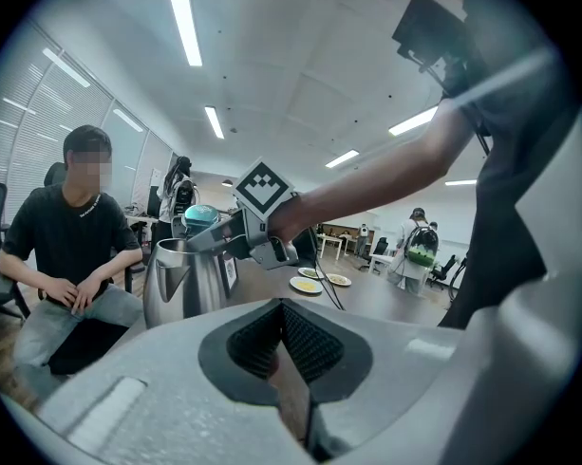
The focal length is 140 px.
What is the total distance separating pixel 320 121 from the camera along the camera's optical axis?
3081 mm

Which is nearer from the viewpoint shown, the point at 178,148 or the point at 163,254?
the point at 163,254

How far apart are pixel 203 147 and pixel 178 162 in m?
3.702

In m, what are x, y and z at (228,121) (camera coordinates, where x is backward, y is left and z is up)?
(-3.401, 1.839, 3.318)

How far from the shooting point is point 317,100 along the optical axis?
2.420 m

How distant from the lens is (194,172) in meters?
3.999

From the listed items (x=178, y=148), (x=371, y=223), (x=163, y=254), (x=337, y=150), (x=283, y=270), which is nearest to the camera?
(x=163, y=254)

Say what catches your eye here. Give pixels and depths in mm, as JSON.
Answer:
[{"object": "kettle", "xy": [186, 284], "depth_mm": 182}]

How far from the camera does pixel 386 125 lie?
99.95 inches

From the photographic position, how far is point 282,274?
0.734 metres

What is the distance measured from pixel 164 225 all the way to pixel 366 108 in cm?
412.0

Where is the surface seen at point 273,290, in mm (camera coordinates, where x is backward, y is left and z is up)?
(-541, 66, -231)

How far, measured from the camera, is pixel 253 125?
11.688 ft

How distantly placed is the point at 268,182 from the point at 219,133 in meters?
3.883

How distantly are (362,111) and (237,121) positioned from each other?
3.345 metres

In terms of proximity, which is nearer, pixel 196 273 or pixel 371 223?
pixel 196 273

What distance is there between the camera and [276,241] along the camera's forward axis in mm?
228

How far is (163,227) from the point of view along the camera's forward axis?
1261 millimetres
